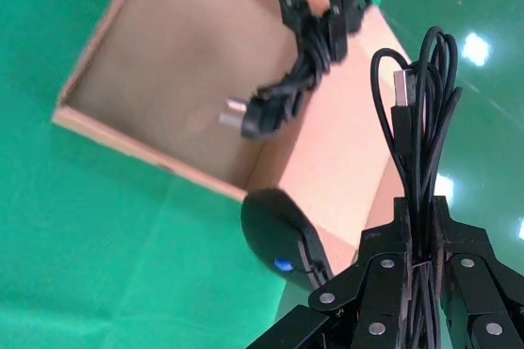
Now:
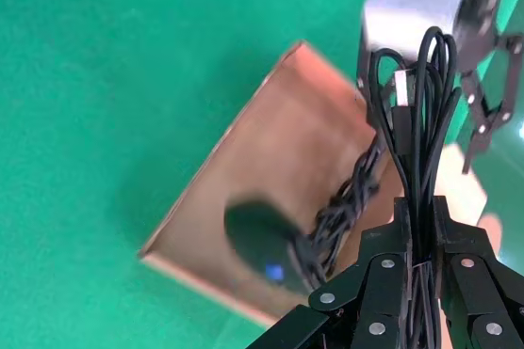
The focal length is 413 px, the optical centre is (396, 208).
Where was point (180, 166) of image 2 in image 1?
[81, 21]
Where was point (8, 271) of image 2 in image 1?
out of view
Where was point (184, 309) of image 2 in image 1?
[116, 173]
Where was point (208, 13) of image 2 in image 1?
out of view
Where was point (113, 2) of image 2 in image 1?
out of view
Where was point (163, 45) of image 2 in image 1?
out of view
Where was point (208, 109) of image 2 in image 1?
out of view
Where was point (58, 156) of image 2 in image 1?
out of view
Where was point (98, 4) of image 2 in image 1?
out of view
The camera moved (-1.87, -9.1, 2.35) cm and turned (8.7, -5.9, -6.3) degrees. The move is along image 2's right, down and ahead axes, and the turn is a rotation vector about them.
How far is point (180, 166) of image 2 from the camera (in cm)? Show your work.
Match in image 1: (81, 21)
Lens distortion: small
Corrected for the turn = (81, 21) rotated by (-8.7, 5.9, 6.3) degrees = (175, 75)
Disparity in y = 75 − 166 = -91 px
Pixels from centre = 75 − 208 = -133 px
Depth = (focal length × move down − pixels from centre × move ahead) ÷ disparity = (413 × (-9.1) − (-133) × 2.35) ÷ (-91) = (-3758.3 − (-312.55)) ÷ (-91) = -3445.75 ÷ (-91) = 37.9 cm
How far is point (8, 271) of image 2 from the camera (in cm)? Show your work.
Match in image 1: out of view, so can't triangulate
Depth ≈ 30.5 cm
